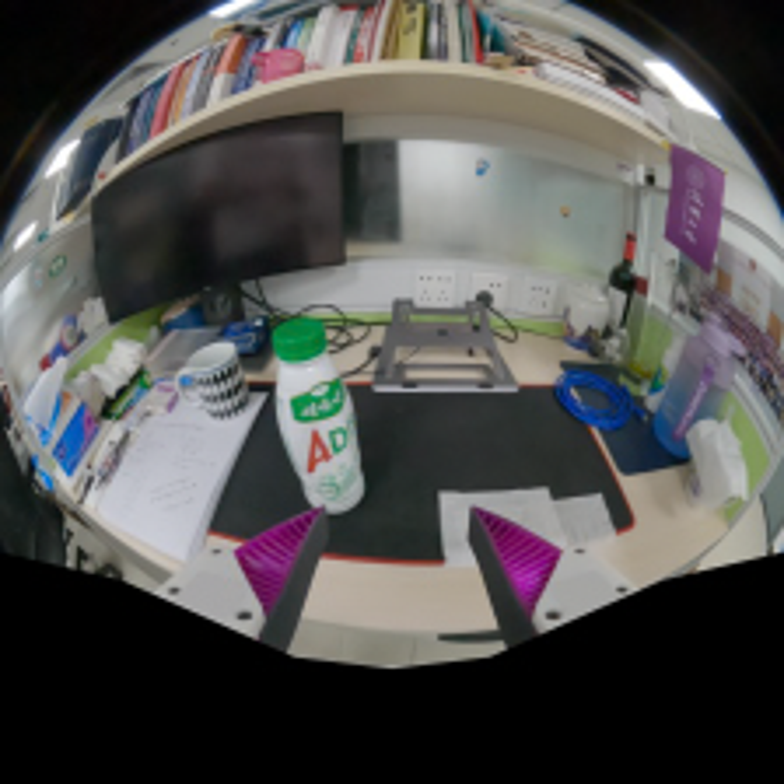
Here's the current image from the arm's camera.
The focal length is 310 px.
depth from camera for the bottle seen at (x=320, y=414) About 8.9 inches
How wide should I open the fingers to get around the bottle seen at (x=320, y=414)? About 2.4 inches
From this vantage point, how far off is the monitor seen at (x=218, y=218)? About 16.6 inches
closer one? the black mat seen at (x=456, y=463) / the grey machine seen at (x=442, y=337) The black mat
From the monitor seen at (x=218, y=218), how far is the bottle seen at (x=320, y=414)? About 18.4 inches
